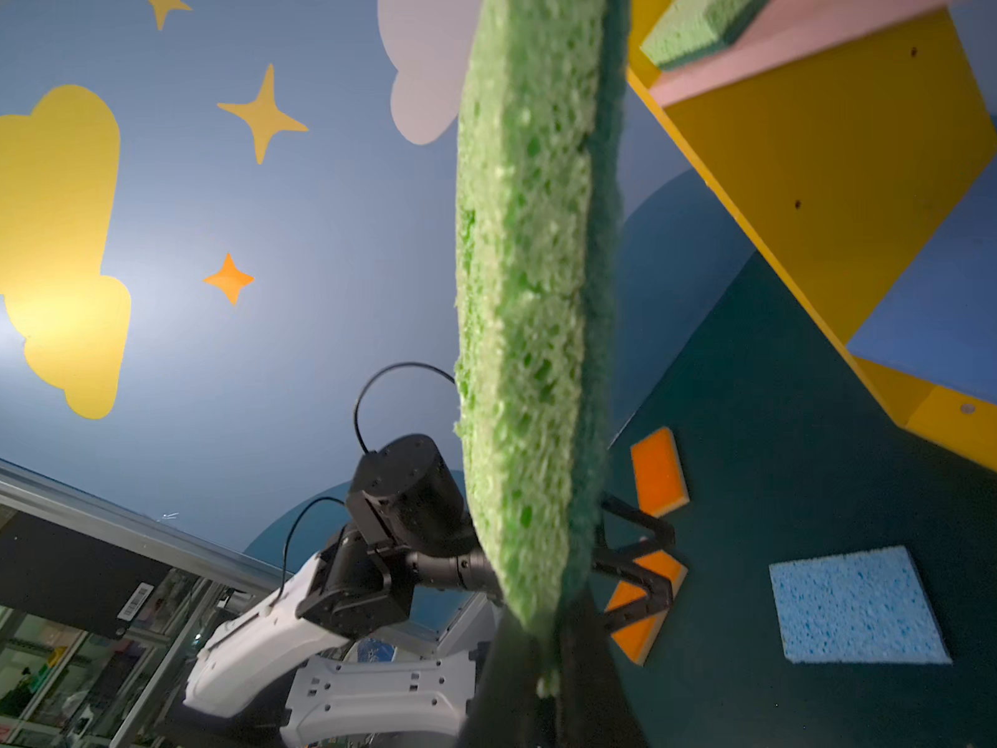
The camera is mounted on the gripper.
In terms of depth, which comes first from the camera: the orange sponge near [660, 484] or the blue sponge near [852, 603]? Answer in a sentence. -> Comparing the orange sponge near [660, 484] with the blue sponge near [852, 603], the nearer to the camera is the blue sponge.
how long is the thing, the orange sponge near [660, 484]
Use mm. Answer in a sentence. -> The object referred to as the orange sponge near [660, 484] is roughly 118 mm long.
What depth does the camera see the green sponge near [544, 89] at (mm)? Answer in a sentence. -> Relative to the camera, the green sponge near [544, 89] sits at a depth of 58 mm.
